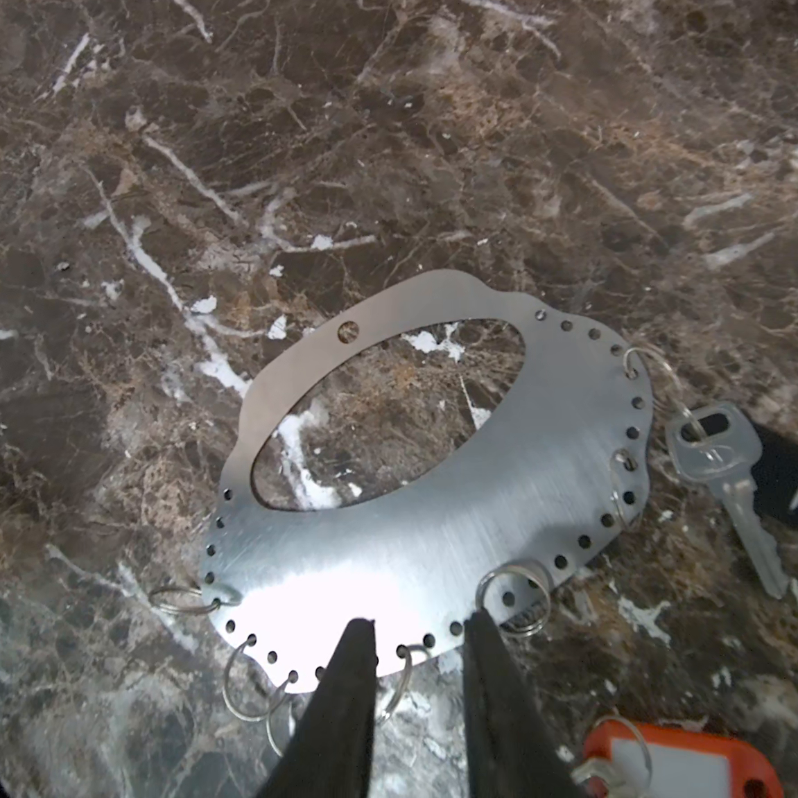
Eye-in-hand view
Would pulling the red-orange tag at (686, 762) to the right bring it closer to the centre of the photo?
No.
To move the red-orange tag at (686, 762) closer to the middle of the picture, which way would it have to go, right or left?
Left.
